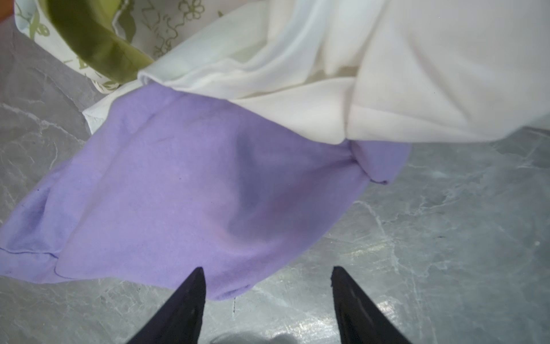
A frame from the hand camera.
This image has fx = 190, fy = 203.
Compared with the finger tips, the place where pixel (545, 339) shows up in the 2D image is lower.
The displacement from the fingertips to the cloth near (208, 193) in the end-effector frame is 1.6 in left, 0.4 in up and 2.1 in forward.
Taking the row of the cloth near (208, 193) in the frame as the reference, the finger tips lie below it.
